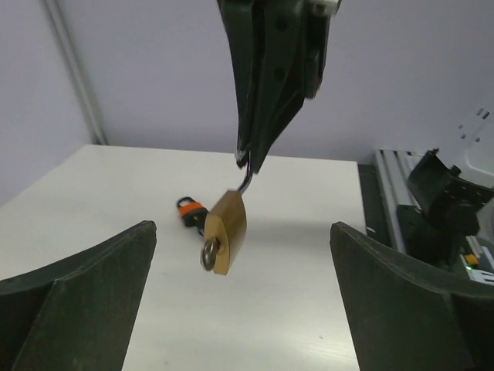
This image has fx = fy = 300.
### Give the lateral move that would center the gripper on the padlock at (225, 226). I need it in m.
left: 0.011 m

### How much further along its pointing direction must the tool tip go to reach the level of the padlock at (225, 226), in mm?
23 mm

